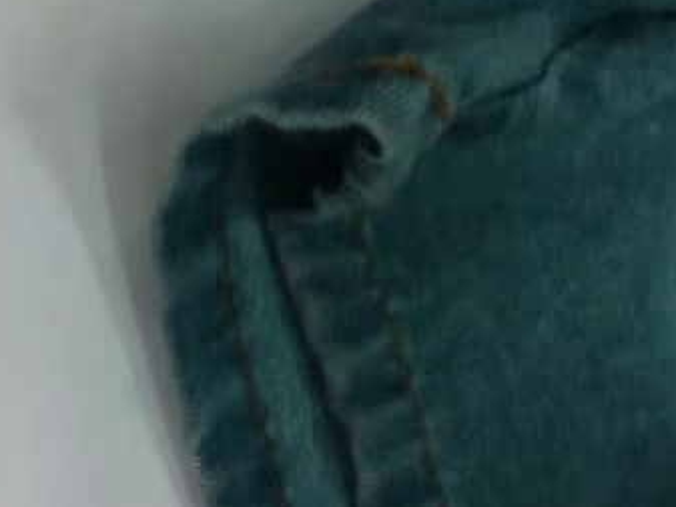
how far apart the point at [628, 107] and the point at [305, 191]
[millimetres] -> About 73 mm, straight-line.
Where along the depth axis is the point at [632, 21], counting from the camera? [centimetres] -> 23.0 cm or so.
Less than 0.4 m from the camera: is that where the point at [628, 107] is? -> yes
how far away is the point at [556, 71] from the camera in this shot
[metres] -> Somewhere near 0.219 m.
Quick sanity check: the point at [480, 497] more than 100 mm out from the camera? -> yes
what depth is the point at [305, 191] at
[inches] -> 7.5 in.
